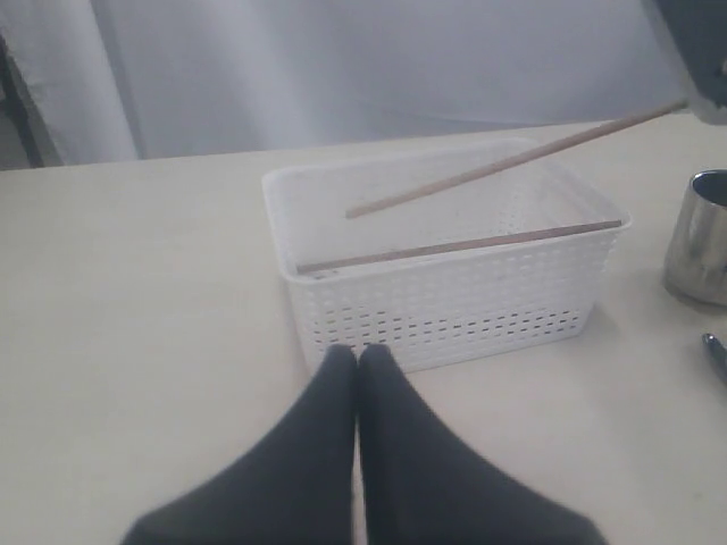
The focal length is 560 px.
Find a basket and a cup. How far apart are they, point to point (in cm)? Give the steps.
Basket: pixel (443, 285), depth ≈ 32.9 cm
Cup: pixel (699, 239), depth ≈ 38.9 cm
Gap in the image plane ≈ 18.6 cm
Depth gap = 38.9 - 32.9 = 6.0 cm
Total distance = √(gap in the image plane² + depth gap²) = √(18.6² + 6.0²) = 19.5 cm
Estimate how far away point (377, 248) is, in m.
0.473
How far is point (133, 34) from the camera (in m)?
0.756
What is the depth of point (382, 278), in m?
0.319
